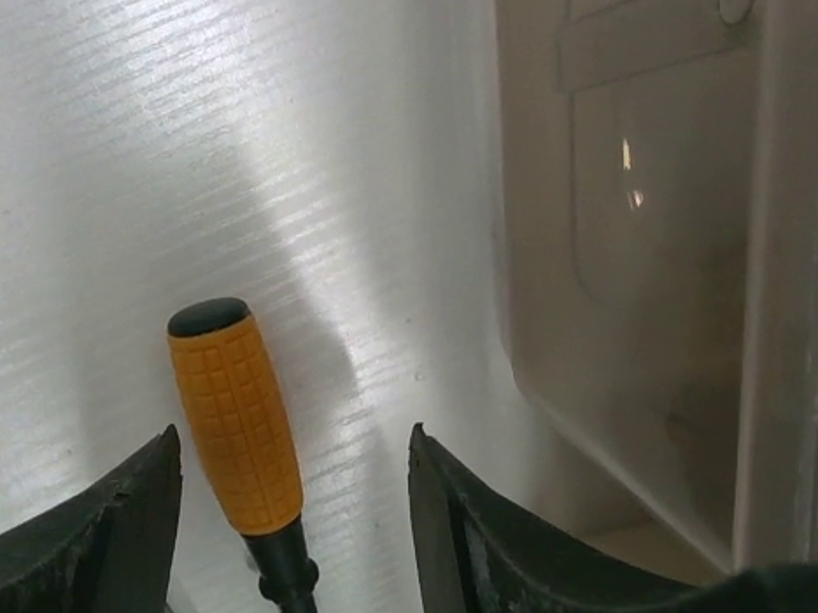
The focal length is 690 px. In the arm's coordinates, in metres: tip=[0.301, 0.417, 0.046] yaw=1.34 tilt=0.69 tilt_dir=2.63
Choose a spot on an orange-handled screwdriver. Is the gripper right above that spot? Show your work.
Orange-handled screwdriver: pixel (233, 419)
Spot straight below the gripper: (285, 435)
Offset right in the image ≈ -0.012 m
Offset up in the image ≈ 0.006 m
Image right, in the arm's axes = (cos(yaw), sin(yaw)) = (cos(1.34), sin(1.34)) = (0.229, 0.973)
Image up, in the arm's axes = (-sin(yaw), cos(yaw)) = (-0.973, 0.229)
Move = offset right × image right + offset up × image up = -0.012 × (0.229, 0.973) + 0.006 × (-0.973, 0.229) = (-0.009, -0.010) m
Goal = tip + move = (0.301, 0.417) + (-0.009, -0.010) = (0.292, 0.407) m
Distance to move = √((-0.009)² + (-0.010)²) = 0.013 m
Lined up (within 0.02 m)? 0.013 < 0.02, so yes
